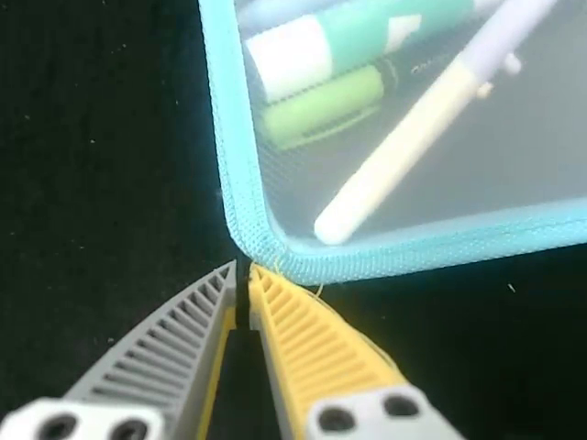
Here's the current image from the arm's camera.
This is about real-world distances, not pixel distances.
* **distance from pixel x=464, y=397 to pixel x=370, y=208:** 0.072 meters.
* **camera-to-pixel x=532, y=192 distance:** 0.149 meters.
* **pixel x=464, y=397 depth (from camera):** 0.142 meters.
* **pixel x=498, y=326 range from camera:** 0.144 meters.
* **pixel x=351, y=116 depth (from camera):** 0.145 meters.
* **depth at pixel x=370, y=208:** 0.142 meters.
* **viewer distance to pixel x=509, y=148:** 0.149 meters.
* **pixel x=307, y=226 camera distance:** 0.142 meters.
